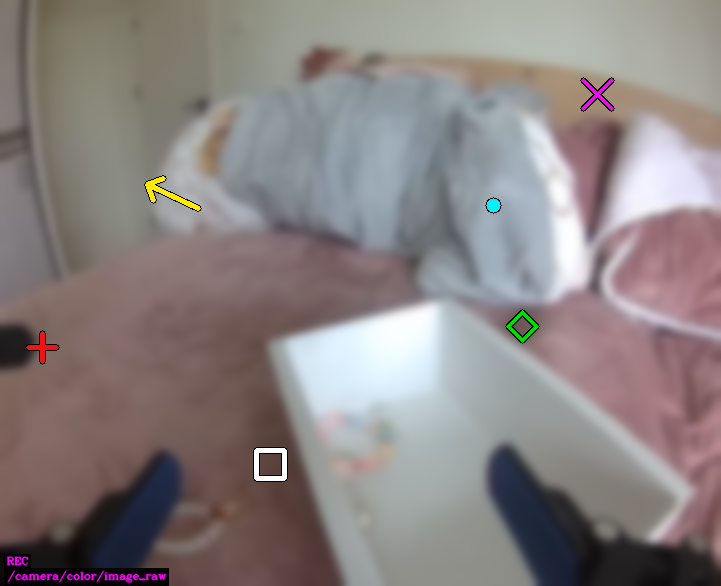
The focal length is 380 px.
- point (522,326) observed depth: 0.489 metres
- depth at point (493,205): 0.534 metres
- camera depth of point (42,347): 0.463 metres
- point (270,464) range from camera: 0.305 metres
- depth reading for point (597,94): 0.873 metres
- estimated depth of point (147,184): 2.286 metres
